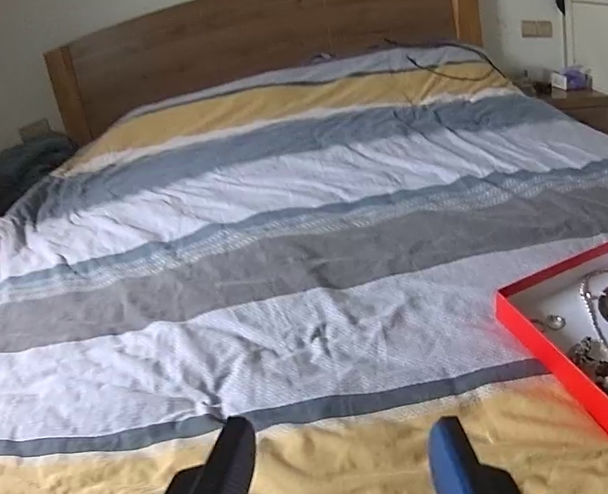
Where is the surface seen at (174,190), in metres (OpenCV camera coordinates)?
(-0.298, -0.135, 1.052)

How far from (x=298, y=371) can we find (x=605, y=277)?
1.243ft

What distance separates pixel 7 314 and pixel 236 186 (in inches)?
20.52

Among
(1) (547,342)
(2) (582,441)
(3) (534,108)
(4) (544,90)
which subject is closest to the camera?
(2) (582,441)

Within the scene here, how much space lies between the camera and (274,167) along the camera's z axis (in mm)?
1021

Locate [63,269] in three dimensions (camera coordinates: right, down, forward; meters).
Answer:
(-0.455, 0.031, 0.806)

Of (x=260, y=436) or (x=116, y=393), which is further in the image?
(x=116, y=393)

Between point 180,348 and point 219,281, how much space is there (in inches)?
5.62

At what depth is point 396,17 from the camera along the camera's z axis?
1.763 m

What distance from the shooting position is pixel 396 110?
1331mm

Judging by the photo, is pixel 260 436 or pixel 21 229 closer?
pixel 260 436

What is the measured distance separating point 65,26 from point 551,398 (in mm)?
2147

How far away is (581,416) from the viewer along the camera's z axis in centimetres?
33.5

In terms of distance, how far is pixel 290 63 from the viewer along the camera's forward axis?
182.5 centimetres

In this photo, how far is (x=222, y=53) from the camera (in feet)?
5.883

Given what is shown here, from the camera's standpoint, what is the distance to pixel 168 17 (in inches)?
67.54

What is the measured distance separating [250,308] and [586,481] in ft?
1.359

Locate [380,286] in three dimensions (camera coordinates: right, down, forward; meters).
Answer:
(0.092, 0.047, 0.561)

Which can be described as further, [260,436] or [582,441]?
[260,436]

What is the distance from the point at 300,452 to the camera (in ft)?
1.210

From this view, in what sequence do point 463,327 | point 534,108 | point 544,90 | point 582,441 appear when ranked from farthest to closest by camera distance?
point 544,90, point 534,108, point 463,327, point 582,441

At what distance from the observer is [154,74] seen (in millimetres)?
1806

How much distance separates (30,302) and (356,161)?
69.2 cm
